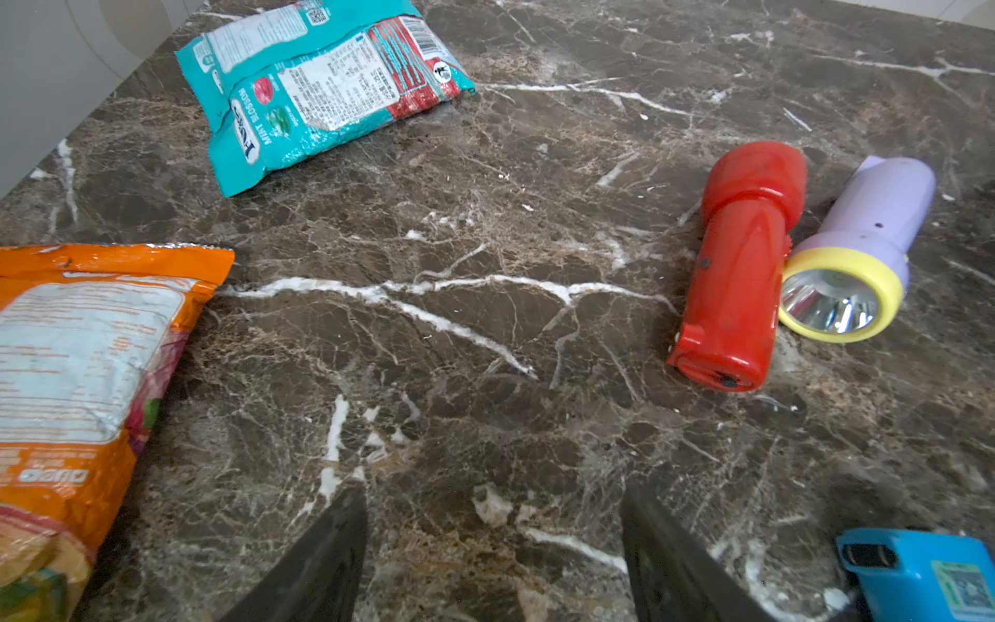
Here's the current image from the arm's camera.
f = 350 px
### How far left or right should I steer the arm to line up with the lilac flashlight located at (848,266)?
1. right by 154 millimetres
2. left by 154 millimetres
1.

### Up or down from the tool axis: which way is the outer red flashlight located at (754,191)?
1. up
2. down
1.

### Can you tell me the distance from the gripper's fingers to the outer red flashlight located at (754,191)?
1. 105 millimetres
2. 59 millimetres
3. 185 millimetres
3.

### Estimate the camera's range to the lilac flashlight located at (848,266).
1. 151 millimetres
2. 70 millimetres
1.

